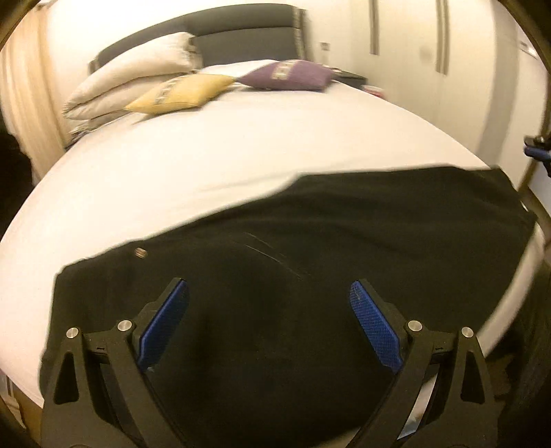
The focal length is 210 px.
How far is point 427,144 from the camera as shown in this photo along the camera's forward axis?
394 mm

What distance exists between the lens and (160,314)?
7.7cm

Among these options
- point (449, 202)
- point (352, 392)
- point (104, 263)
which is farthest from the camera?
point (449, 202)

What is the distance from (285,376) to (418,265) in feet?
0.444

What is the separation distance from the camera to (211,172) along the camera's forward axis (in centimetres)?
33.1

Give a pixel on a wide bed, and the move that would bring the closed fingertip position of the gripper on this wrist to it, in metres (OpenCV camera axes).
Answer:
(241, 145), offset (-0.057, -0.192, 0.264)

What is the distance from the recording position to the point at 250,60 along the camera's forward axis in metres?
1.485

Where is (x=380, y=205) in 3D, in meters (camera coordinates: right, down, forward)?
(0.115, -0.021, 0.202)

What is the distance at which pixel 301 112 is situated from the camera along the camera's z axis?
1.759ft

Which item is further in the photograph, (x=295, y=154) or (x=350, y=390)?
(x=295, y=154)

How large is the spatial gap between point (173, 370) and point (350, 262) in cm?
15.0

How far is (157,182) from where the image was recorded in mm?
328

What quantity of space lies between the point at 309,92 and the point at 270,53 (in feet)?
4.089

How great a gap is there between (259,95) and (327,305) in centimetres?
84.2

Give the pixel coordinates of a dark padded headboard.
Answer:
(241,38)

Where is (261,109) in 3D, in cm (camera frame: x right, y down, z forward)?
(-2.9, -35.2, 57.8)

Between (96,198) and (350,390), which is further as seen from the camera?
(96,198)

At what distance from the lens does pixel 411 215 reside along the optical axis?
0.620 ft

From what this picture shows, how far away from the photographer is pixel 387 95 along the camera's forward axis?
152.1cm
